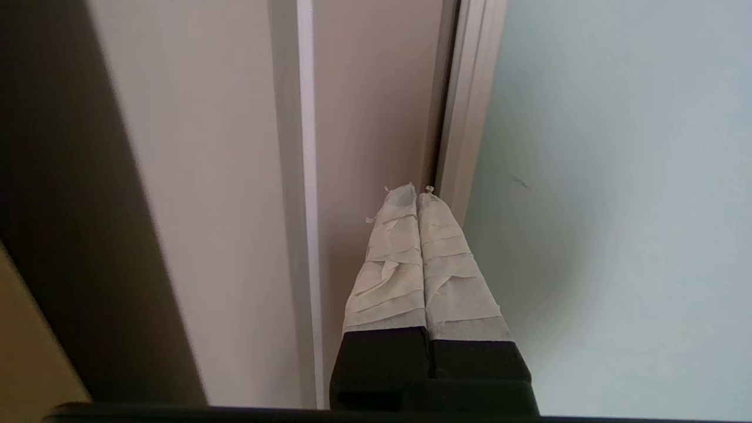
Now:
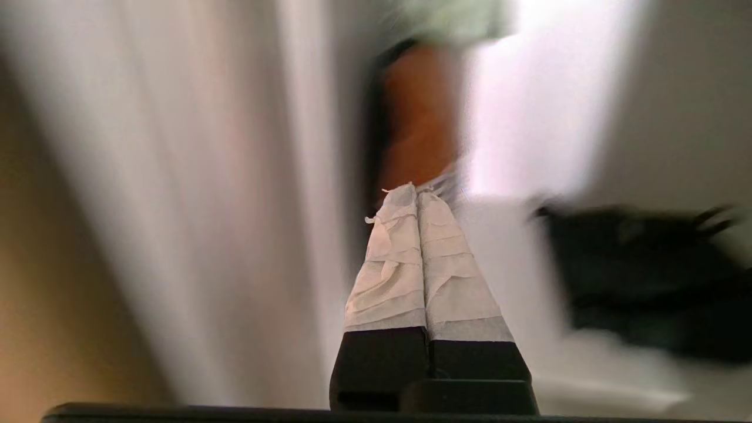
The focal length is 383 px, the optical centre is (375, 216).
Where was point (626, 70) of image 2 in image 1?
out of view
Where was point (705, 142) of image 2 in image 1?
out of view
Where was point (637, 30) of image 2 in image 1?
out of view
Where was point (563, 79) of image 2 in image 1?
out of view
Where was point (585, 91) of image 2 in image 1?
out of view
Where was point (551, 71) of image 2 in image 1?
out of view
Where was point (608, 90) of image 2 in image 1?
out of view
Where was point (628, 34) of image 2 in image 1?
out of view
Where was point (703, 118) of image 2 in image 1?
out of view
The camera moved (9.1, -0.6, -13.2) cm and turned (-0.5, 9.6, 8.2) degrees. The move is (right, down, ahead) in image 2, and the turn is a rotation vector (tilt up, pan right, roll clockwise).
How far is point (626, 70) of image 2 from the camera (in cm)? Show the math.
Match in image 1: out of view, so can't triangulate
Depth ≈ 65.9 cm
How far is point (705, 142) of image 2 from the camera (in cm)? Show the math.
Match in image 1: out of view, so can't triangulate
Depth ≈ 69.5 cm
